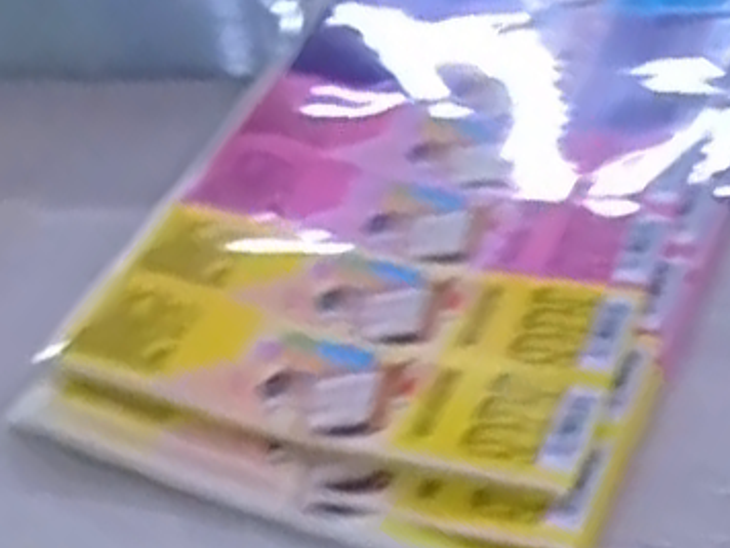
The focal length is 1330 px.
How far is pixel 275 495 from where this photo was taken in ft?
1.297

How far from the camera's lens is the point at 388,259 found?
1.507ft

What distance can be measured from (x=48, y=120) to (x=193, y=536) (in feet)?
0.738

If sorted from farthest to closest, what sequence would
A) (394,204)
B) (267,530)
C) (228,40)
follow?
(228,40) > (394,204) > (267,530)

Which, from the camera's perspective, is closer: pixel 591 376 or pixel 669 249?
pixel 591 376

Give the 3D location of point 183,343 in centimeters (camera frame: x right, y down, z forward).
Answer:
(-5.6, 2.2, 43.1)

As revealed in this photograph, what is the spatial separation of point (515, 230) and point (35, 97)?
218 millimetres

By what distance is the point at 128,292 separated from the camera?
0.447 meters

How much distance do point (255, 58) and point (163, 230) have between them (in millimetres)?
107

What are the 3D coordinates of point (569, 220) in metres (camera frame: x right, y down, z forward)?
(0.070, -0.018, 0.456)

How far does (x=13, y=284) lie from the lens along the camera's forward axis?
0.488m

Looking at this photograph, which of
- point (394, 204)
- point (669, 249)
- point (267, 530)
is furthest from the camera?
point (394, 204)

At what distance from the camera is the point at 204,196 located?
1.596ft

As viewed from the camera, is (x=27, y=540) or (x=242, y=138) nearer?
(x=27, y=540)

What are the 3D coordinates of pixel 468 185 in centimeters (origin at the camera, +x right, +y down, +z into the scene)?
(3.8, -3.2, 48.5)

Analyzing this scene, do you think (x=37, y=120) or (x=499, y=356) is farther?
(x=37, y=120)

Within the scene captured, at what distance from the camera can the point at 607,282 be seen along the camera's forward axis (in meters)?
0.427

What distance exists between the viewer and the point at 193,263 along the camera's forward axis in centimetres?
45.7

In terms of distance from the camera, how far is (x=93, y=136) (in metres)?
0.542

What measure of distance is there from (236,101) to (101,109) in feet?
0.184

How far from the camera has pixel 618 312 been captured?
1.360ft

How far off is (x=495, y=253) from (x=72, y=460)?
15.1 cm

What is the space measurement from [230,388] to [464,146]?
0.143 metres
